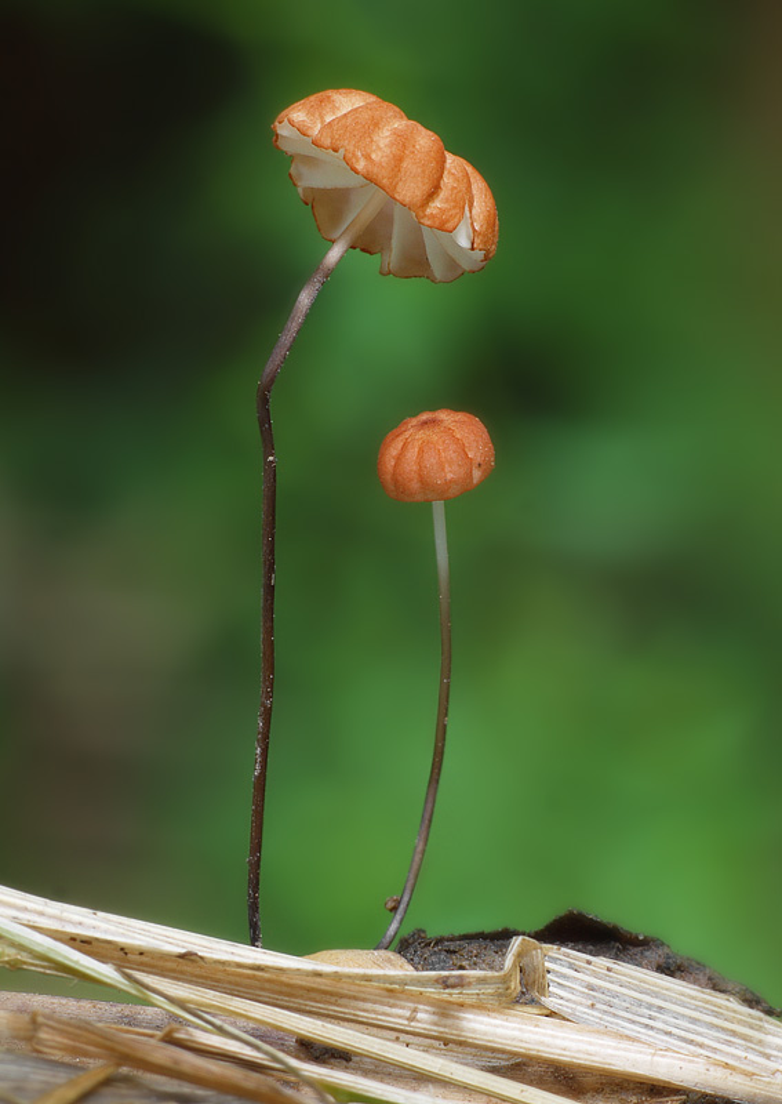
Input: What's the end-to-end length of the white underside of cap, in centimeters? Digits only.
Output: 1.4
Input: In the real world, how long is the mushroom stem at (269, 537), in centimeters? Digits only.
Output: 4.1
Input: The mushroom at (364, 213) length, in centimeters? Digits only.
Output: 4.5
